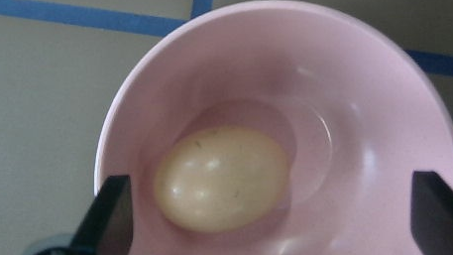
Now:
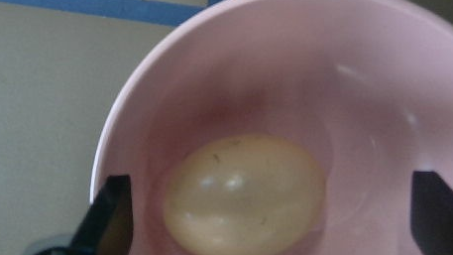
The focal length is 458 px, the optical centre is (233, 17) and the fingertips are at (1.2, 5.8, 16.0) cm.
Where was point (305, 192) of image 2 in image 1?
[271, 171]
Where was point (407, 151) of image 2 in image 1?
[357, 142]
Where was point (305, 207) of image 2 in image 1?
[271, 184]
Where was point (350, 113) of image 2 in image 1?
[310, 109]
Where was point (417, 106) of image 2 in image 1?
[363, 102]
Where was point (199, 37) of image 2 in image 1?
[183, 45]
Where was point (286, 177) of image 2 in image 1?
[256, 159]
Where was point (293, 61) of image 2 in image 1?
[262, 64]
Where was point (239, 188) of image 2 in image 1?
[216, 168]
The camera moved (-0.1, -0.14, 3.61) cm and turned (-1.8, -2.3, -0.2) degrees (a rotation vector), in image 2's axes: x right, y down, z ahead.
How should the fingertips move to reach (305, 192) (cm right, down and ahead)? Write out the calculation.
In image 1: (271, 171)
Lens distortion: small
With the camera's turn undone = (271, 171) rotated by (1.8, 2.3, 0.2) degrees = (289, 156)
Shift in y = 156 - 192 = -36 px
Pixels from centre = 156 - 17 = 139 px
Depth = (focal length * move down - pixels from centre * move ahead) / shift = (458 * (-0.14) - 139 * 3.61) / (-36) = (-64.12 - 501.79) / (-36) = -565.91 / (-36) = 15.7 cm
Right of the camera = (x - centre x) * depth / focal length = (305 - 233) * 15.7 / 458 = 2.5 cm
Down from the camera = (y - centre y) * depth / focal length = (192 - 17) * 15.7 / 458 = 6.0 cm
Offset = (right, down, depth) - fingertips = (2.5, 6.0, 15.7) - (1.2, 5.8, 16.0) = (1.3, 0.2, -0.3) cm
Between the fingers? yes
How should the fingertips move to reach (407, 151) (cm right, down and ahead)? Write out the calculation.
In image 1: (357, 142)
Lens distortion: small
With the camera's turn undone = (357, 142) rotated by (1.8, 2.3, 0.2) degrees = (375, 128)
Shift in x = 375 - 407 = -32 px
Pixels from centre = 375 - 233 = 142 px
Depth = (focal length * move right - pixels from centre * move ahead) / shift = (458 * (-0.1) - 142 * 3.61) / (-32) = (-45.8 - 512.62) / (-32) = -558.42 / (-32) = 17.5 cm
Right of the camera = (x - centre x) * depth / focal length = (407 - 233) * 17.5 / 458 = 6.6 cm
Down from the camera = (y - centre y) * depth / focal length = (151 - 17) * 17.5 / 458 = 5.1 cm
Offset = (right, down, depth) - fingertips = (6.6, 5.1, 17.5) - (1.2, 5.8, 16.0) = (5.4, -0.7, 1.5) cm
Between the fingers? no
